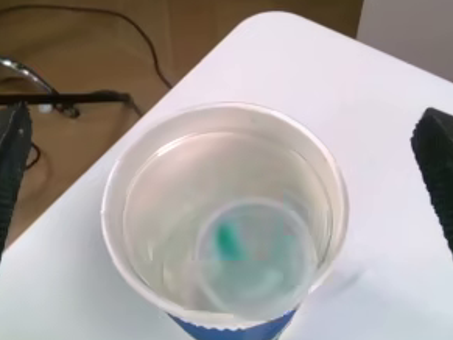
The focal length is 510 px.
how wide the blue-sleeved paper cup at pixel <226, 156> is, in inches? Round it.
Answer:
3 in
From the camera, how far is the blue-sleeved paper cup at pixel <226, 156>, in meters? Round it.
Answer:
0.18 m
